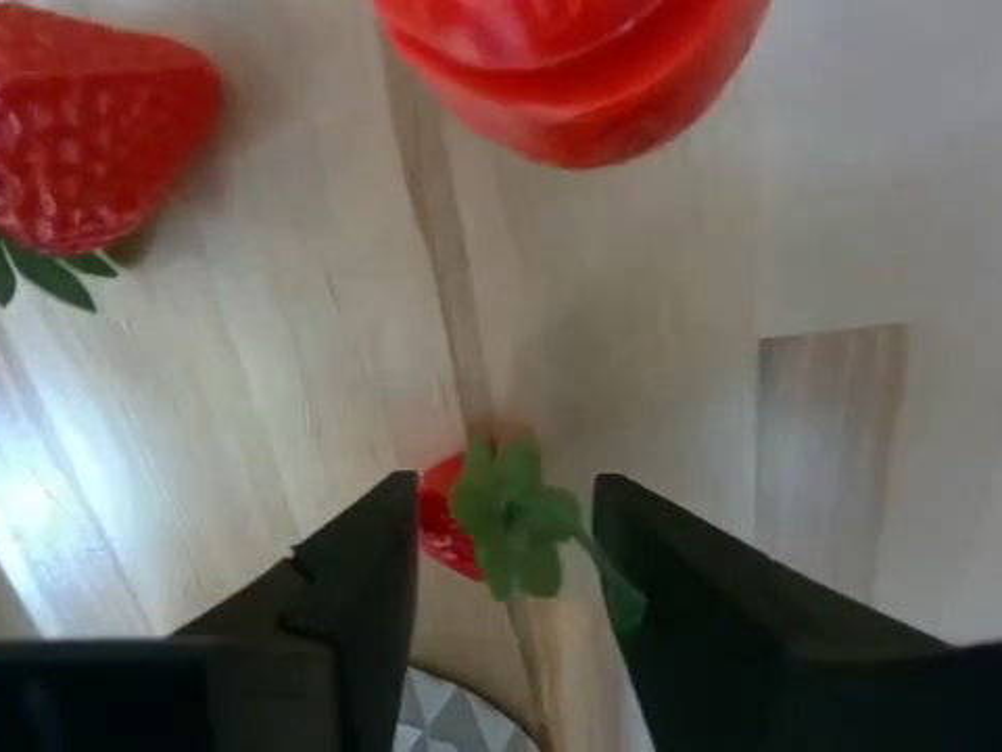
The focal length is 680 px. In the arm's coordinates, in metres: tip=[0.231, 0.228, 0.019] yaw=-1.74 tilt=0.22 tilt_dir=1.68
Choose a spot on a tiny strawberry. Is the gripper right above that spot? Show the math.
Tiny strawberry: at (451, 521)
Going straight down, the gripper lands at: (508, 500)
Gap right in the image ≈ -0.009 m
Gap up in the image ≈ -0.003 m
Image right, in the arm's axes = (cos(yaw), sin(yaw)) = (cos(-1.74), sin(-1.74)) = (-0.168, -0.986)
Image up, in the arm's axes = (-sin(yaw), cos(yaw)) = (0.986, -0.168)
Move = gap right × image right + gap up × image up = -0.009 × (-0.168, -0.986) + (-0.003) × (0.986, -0.168) = (-0.001, 0.009) m
New position = tip + move = (0.231, 0.228) + (-0.001, 0.009) = (0.230, 0.237) m
Length of the move = √((-0.001)² + 0.009²) = 0.009 m
Lined up (within 0.02 m)? 0.009 < 0.02, so yes
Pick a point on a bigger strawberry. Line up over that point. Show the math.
Bigger strawberry: at (55, 128)
Going straight down, the gripper lands at: (508, 500)
Gap right in the image ≈ -0.054 m
Gap up in the image ≈ 0.058 m
Image right, in the arm's axes = (cos(yaw), sin(yaw)) = (cos(-1.74), sin(-1.74)) = (-0.168, -0.986)
Image up, in the arm's axes = (-sin(yaw), cos(yaw)) = (0.986, -0.168)
Move = gap right × image right + gap up × image up = -0.054 × (-0.168, -0.986) + 0.058 × (0.986, -0.168) = (0.066, 0.043) m
New position = tip + move = (0.231, 0.228) + (0.066, 0.043) = (0.297, 0.271) m
Length of the move = √(0.066² + 0.043²) = 0.079 m
Lined up already (within 0.02 m)? 0.079 ≥ 0.02, so no
